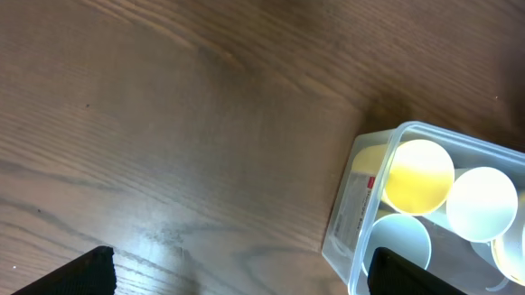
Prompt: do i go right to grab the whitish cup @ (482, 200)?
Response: yes

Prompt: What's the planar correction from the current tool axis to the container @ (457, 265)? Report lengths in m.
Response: right by 0.305; down by 0.238

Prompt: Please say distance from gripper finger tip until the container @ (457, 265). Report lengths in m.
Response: 0.448

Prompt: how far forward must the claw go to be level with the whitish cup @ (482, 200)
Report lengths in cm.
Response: 17.8

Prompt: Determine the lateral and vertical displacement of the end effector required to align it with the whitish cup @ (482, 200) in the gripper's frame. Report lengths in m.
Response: right by 0.250; down by 0.097

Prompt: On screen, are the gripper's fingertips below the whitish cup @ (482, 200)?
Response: yes

